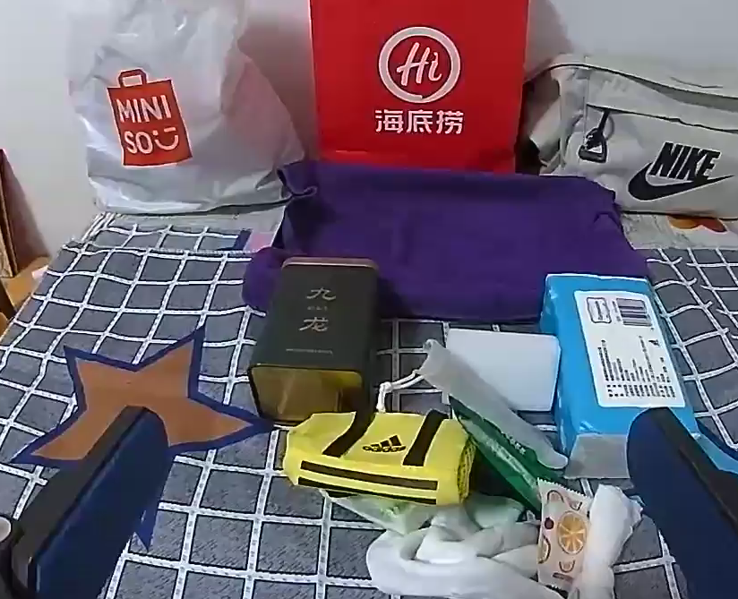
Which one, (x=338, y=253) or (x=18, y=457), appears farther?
(x=338, y=253)

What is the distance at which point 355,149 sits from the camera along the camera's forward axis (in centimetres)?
60.8

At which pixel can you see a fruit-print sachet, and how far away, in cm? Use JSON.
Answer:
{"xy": [562, 532], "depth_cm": 28.0}

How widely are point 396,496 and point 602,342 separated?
0.185m

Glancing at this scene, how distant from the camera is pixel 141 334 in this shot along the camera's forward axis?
45.6 centimetres

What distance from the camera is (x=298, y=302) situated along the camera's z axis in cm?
39.4

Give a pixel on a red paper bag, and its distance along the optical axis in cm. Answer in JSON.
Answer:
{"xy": [418, 63], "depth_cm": 53.3}

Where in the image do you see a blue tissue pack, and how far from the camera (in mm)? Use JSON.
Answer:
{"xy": [617, 357], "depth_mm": 349}

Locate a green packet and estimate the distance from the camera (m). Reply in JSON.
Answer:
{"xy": [502, 453], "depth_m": 0.299}

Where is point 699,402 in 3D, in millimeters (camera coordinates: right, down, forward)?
(267, 89, 385)

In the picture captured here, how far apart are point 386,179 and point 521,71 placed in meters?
0.193

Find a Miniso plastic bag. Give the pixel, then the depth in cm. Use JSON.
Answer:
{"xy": [158, 80], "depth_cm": 46.8}

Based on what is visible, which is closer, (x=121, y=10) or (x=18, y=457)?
(x=18, y=457)

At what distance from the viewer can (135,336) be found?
0.454 m

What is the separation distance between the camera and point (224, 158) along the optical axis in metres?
0.541

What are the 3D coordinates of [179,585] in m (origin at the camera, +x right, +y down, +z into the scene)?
(-0.115, 0.173, 0.286)

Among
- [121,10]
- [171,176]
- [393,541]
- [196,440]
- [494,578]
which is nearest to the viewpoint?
[494,578]

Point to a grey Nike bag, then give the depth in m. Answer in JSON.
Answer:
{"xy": [663, 140], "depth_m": 0.543}

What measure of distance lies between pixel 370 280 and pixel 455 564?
22.1cm

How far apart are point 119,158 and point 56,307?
0.580 feet

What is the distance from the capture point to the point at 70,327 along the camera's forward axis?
1.495 ft

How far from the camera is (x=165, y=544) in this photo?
306mm

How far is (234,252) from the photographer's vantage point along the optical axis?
54.4 cm
